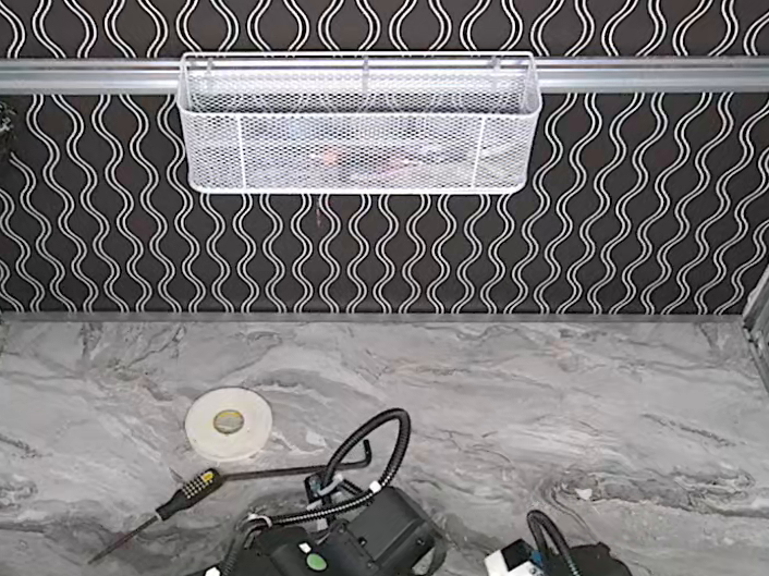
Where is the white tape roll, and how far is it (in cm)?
(230, 425), 108.6 cm
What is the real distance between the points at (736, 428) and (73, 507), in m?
0.881
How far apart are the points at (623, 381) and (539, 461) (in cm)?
20.7
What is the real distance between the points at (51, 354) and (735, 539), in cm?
95.5
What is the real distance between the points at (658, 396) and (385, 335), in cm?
39.6
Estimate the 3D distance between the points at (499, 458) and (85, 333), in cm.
62.8
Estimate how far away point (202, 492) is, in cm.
100.9
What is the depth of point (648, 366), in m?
1.168
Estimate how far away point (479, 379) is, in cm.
116.3
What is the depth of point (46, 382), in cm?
114.8
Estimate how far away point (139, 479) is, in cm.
104.8
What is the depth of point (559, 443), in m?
1.081
